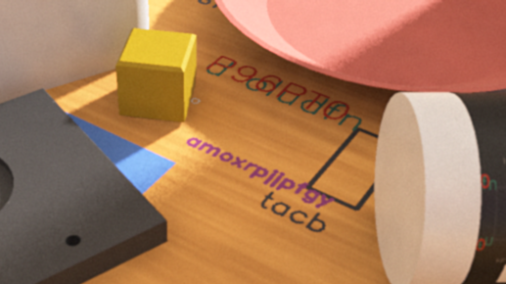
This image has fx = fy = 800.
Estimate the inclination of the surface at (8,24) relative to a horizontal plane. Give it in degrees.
90
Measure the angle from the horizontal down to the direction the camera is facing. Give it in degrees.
39
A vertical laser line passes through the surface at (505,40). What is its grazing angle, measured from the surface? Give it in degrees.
90
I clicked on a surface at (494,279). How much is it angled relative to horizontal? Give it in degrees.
75
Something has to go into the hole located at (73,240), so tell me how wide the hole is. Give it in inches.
0.2
